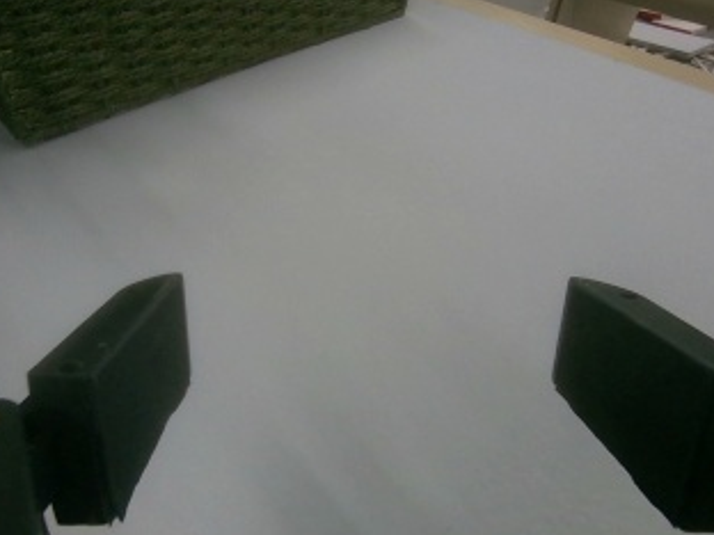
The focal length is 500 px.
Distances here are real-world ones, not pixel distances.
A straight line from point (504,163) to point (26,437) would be 31.1 cm long.
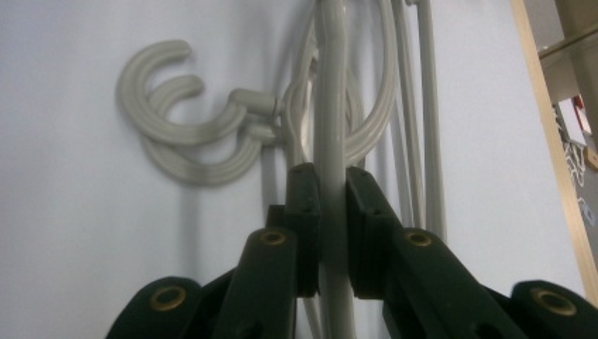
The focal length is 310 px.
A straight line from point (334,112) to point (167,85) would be 11.1 cm long.
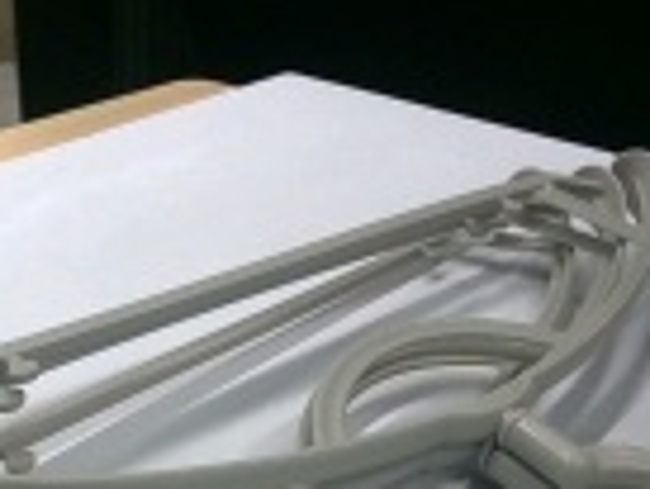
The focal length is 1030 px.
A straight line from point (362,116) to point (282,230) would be 19.0 cm long.
